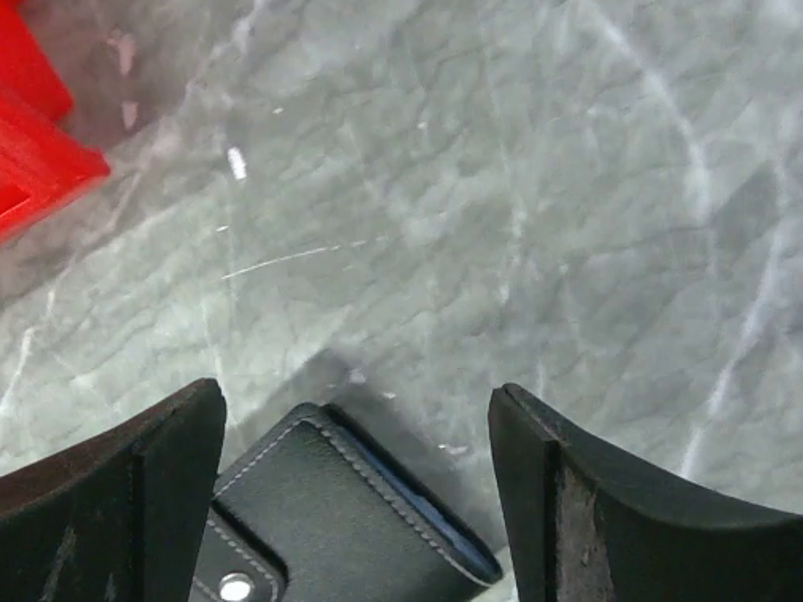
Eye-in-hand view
* **fingertip distance (the card holder @ [333, 561]):** 6.0cm
